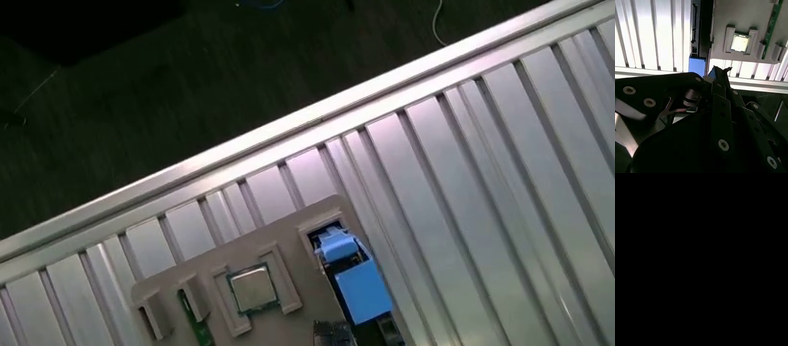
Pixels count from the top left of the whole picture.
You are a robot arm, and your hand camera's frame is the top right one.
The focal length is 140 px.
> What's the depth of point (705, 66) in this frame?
~0.179 m.
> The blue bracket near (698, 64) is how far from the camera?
~0.177 m.
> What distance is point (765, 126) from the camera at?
~0.103 m.
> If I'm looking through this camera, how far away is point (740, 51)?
~0.303 m.
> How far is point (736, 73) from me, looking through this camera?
~0.356 m.
